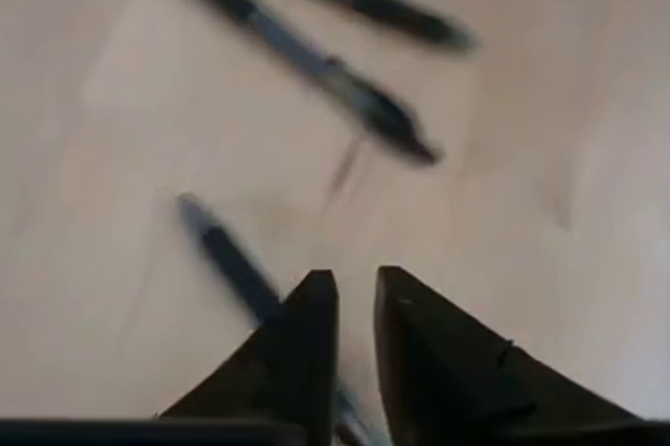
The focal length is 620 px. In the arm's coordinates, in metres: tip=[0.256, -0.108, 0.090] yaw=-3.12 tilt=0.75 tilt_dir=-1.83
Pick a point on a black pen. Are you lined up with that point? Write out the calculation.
Black pen: pixel (238, 268)
Spot straight below the gripper: (239, 357)
Error right in the picture ≈ -0.002 m
Error up in the picture ≈ 0.028 m
Picture right, in the arm's axes = (cos(yaw), sin(yaw)) = (cos(-3.12), sin(-3.12)) = (-1.000, -0.022)
Picture up, in the arm's axes = (-sin(yaw), cos(yaw)) = (0.022, -1.000)
Move = error right · picture right + error up · picture up = -0.002 · (-1.000, -0.022) + 0.028 · (0.022, -1.000) = (0.003, -0.028) m
Target = tip + move = (0.256, -0.108) + (0.003, -0.028) = (0.259, -0.136) m
Length of the move = √(0.003² + (-0.028)²) = 0.028 m
Lined up (within 0.02 m)? 0.028 ≥ 0.02, so no
